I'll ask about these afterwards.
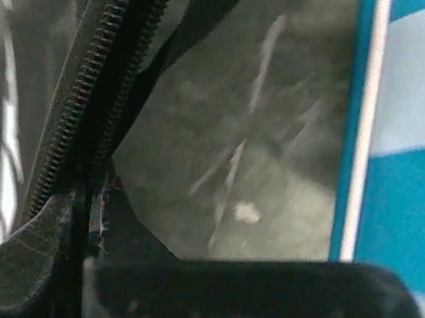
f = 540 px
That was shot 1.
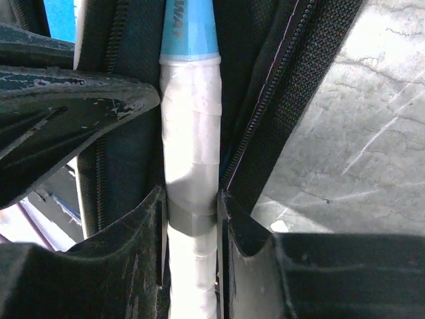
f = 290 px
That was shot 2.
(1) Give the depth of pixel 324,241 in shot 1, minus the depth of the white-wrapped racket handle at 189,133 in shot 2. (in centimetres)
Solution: 4.9 cm.
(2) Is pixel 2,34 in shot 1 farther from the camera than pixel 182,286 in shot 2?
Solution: Yes.
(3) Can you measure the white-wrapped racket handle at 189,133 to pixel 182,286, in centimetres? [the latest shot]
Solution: 8.5 cm.
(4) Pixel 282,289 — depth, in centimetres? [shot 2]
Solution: 3.3 cm.
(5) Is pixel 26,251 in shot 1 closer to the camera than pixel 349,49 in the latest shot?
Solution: Yes.
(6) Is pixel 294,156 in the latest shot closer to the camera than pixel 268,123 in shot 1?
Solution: Yes.
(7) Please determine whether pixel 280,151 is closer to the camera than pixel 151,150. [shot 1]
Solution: Yes.
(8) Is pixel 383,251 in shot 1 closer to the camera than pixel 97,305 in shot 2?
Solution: No.
